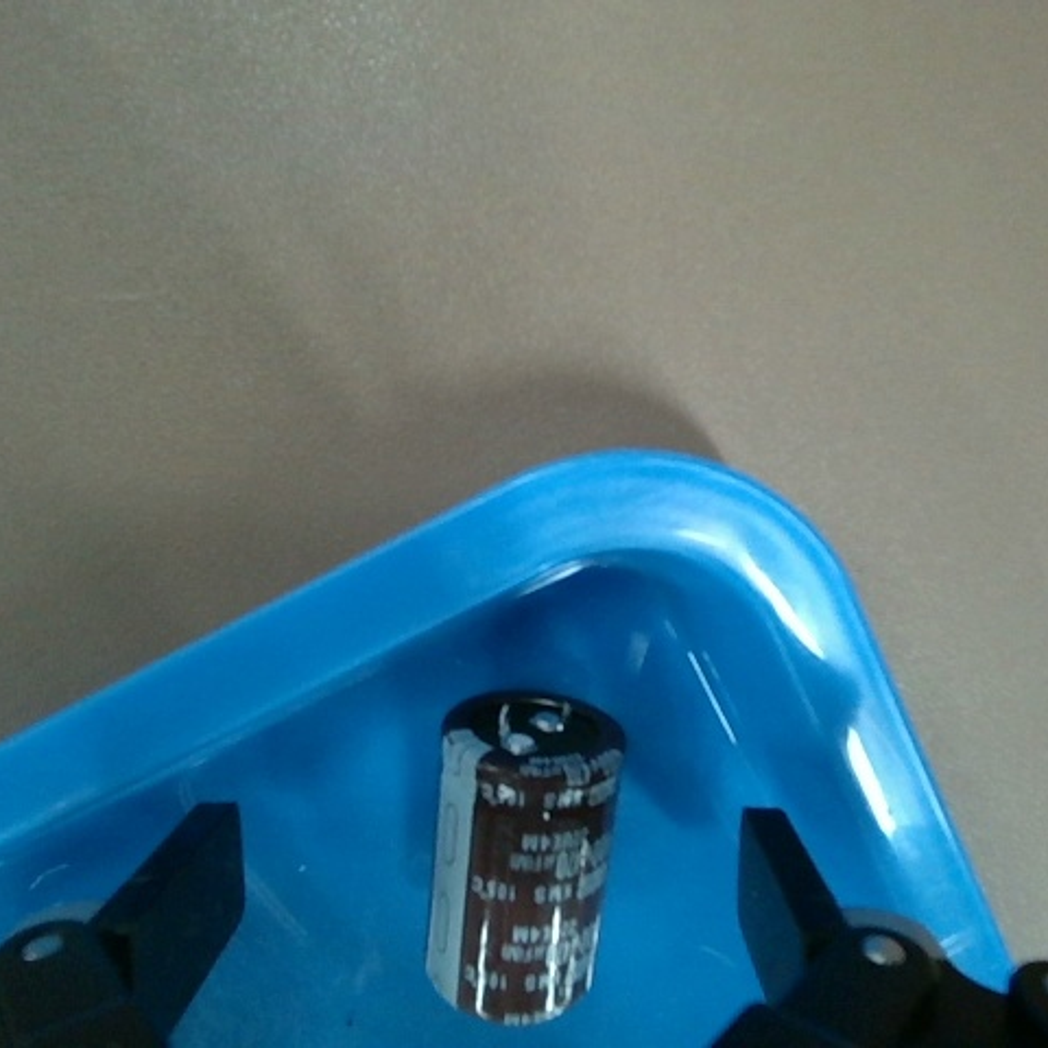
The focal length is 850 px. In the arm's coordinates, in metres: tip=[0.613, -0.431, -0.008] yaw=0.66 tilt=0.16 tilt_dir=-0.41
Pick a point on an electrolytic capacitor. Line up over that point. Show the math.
Electrolytic capacitor: at (531, 854)
Spot straight below the gripper: (491, 853)
Offset right in the picture ≈ 0.006 m
Offset up in the picture ≈ 0.022 m
Picture right, in the arm's axes = (cos(yaw), sin(yaw)) = (cos(0.66), sin(0.66)) = (0.790, 0.613)
Picture up, in the arm's axes = (-sin(yaw), cos(yaw)) = (-0.613, 0.790)
Move = offset right · picture right + offset up · picture up = 0.006 · (0.790, 0.613) + 0.022 · (-0.613, 0.790) = (-0.009, 0.021) m
New position = tip + move = (0.613, -0.431) + (-0.009, 0.021) = (0.604, -0.410) m
Distance to move = √((-0.009)² + 0.021²) = 0.023 m
Lined up before moving (within 0.02 m)? 0.023 ≥ 0.02, so no
